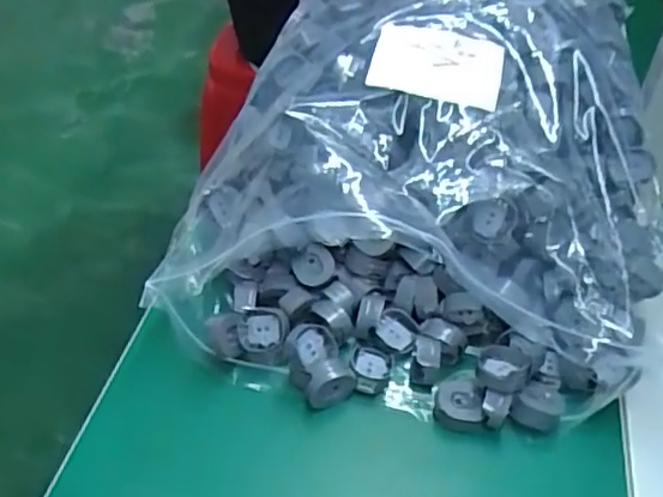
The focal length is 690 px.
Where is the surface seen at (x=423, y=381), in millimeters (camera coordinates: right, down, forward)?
(53, 77, 401)

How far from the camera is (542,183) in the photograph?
1.285 ft

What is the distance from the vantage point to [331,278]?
16.86 inches

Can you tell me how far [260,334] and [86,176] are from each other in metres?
1.627

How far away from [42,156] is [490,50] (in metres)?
1.785

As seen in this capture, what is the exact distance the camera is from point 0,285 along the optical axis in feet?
4.605

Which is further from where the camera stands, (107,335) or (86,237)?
(86,237)

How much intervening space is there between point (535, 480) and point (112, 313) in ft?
3.838

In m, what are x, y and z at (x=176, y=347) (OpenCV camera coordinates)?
(-0.089, 0.057, 0.393)

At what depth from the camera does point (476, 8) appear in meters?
0.452

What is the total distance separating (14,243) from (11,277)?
174mm

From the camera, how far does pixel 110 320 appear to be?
1.376 metres

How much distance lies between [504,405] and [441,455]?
4.4 cm

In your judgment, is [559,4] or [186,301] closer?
[186,301]

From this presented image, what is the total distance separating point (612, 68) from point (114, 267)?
4.333 ft

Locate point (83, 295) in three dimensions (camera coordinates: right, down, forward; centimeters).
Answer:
(-52.4, 9.8, 144.0)

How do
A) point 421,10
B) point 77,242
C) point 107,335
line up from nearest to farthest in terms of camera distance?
point 421,10
point 107,335
point 77,242

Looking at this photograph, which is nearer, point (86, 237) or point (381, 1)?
point (381, 1)

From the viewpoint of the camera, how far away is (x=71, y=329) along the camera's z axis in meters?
1.352

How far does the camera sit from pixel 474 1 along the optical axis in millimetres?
453

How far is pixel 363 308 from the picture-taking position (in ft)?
1.355

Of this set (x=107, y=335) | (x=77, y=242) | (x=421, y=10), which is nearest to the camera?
(x=421, y=10)

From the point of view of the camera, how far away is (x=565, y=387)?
15.57 inches
